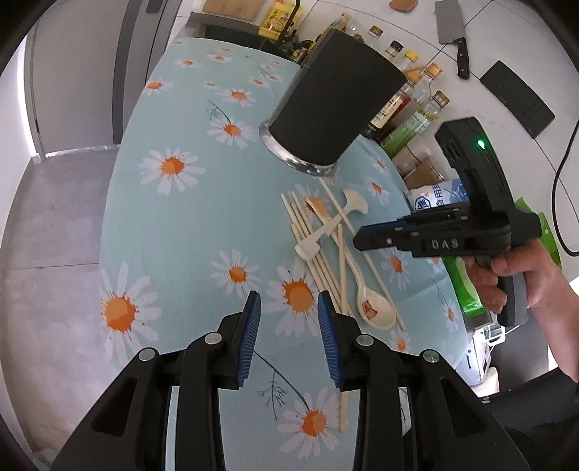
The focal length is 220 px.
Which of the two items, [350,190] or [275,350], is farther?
[350,190]

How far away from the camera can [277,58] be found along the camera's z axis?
52.3 cm

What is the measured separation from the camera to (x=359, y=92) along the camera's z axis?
6.98 inches

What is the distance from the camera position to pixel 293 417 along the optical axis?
125 millimetres

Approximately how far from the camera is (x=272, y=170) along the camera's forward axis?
0.774 ft

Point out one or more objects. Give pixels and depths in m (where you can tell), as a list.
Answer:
- cleaver (452,32)
- grey floor (54,236)
- cream rice paddle (333,225): 0.217 m
- cream spoon (372,304): 0.207 m
- daisy tablecloth (173,217): 0.157 m
- tall black utensil holder (336,105): 0.194 m

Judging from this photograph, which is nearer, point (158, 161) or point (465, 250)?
point (465, 250)

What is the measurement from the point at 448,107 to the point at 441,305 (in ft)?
1.38

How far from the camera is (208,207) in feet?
0.58

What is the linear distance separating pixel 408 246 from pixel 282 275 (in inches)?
4.12

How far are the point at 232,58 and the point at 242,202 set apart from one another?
1.444 ft

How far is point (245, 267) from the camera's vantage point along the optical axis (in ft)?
0.55

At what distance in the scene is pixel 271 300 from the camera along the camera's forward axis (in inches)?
6.50

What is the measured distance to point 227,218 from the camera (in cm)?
18.1

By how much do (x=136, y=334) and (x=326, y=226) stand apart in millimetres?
183

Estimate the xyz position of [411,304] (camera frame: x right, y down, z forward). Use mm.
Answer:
(151, 78, 245)

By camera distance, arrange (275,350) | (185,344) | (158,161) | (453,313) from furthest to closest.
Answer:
1. (453,313)
2. (158,161)
3. (275,350)
4. (185,344)

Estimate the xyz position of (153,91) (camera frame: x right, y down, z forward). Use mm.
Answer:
(-190, -209, 213)
